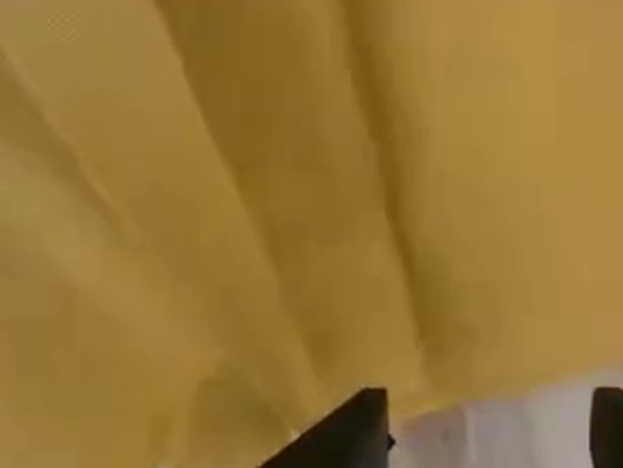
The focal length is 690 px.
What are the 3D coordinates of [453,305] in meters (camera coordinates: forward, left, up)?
(0.158, -0.034, -0.017)

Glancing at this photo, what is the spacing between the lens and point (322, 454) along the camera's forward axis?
7.7cm

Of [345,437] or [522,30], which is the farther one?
[522,30]

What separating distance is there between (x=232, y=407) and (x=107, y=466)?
3.3cm

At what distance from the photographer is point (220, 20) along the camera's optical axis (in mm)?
156

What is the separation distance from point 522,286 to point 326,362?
0.050 metres

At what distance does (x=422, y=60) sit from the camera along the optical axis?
150 millimetres

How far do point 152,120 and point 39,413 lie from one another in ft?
0.241

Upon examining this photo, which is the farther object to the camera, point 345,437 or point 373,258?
point 373,258

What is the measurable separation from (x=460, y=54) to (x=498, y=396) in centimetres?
8.2

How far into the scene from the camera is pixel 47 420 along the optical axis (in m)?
0.169

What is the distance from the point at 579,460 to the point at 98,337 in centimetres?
12.1

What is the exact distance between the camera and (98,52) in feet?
0.517

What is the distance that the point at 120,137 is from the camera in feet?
0.524

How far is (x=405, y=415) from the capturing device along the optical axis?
16.4 cm

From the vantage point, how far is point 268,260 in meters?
0.162

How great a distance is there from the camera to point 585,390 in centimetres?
16.4

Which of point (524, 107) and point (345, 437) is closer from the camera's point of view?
point (345, 437)

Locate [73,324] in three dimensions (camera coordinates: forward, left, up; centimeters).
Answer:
(16.6, 5.3, -2.1)

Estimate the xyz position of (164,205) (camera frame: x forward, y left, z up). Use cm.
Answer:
(16.1, 3.2, 0.6)
